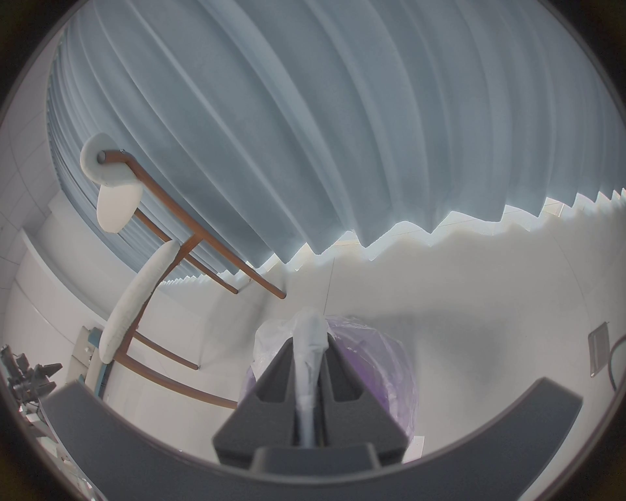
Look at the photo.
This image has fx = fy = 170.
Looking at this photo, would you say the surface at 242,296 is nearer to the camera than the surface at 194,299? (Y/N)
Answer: Y
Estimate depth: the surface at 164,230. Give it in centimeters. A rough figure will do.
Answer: 77 centimetres
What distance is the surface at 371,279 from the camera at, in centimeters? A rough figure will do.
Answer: 52 centimetres
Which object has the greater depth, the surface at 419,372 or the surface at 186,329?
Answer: the surface at 186,329
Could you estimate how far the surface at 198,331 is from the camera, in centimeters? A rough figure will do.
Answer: 78 centimetres
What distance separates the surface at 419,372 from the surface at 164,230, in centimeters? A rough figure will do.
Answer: 125 centimetres
